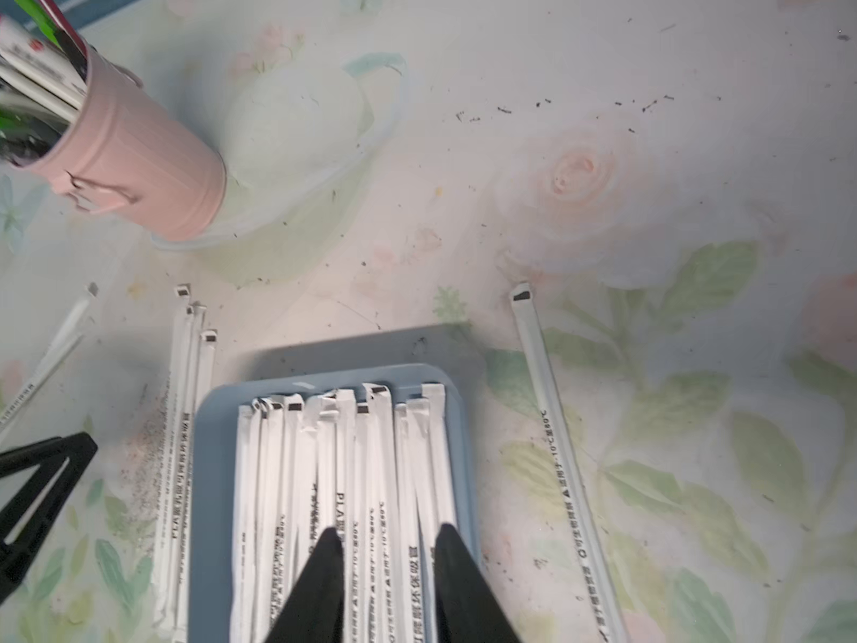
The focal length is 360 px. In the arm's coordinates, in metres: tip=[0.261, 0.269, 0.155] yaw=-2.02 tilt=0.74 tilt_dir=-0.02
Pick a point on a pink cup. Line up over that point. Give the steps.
Pink cup: pixel (125, 164)
Going straight down, the gripper lands at: (460, 464)
Offset right in the picture ≈ -0.218 m
Offset up in the picture ≈ 0.190 m
Picture right, in the arm's axes = (cos(yaw), sin(yaw)) = (cos(-2.02), sin(-2.02)) = (-0.434, -0.901)
Picture up, in the arm's axes = (-sin(yaw), cos(yaw)) = (0.901, -0.434)
Move = offset right * picture right + offset up * picture up = -0.218 * (-0.434, -0.901) + 0.190 * (0.901, -0.434) = (0.266, 0.114) m
New position = tip + move = (0.261, 0.269) + (0.266, 0.114) = (0.527, 0.383) m
Length of the move = sqrt(0.266^2 + 0.114^2) = 0.289 m
Lined up to begin with (within 0.02 m)? 0.289 >= 0.02, so no
